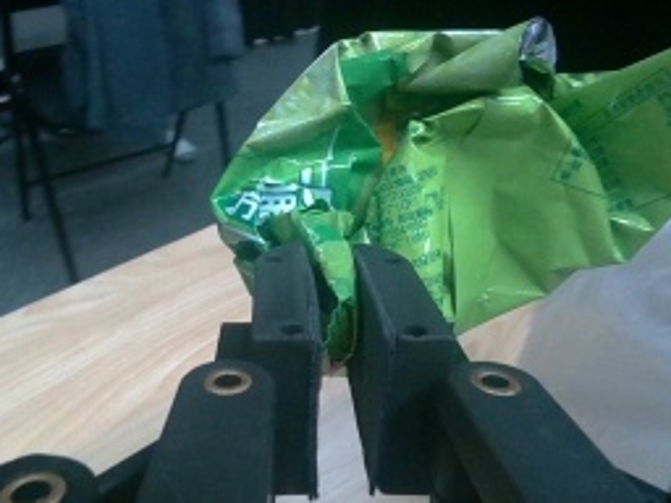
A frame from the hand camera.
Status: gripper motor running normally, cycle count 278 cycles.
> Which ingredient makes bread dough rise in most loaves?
Yeast
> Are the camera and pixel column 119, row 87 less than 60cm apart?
no
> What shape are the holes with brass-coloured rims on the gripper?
Round
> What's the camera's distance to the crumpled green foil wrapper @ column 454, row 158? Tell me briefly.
12.9cm.
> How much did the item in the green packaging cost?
I can't tell from the photo what it cost.
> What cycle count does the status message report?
278 cycles
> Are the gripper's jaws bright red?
No, the gripper's jaws are black.
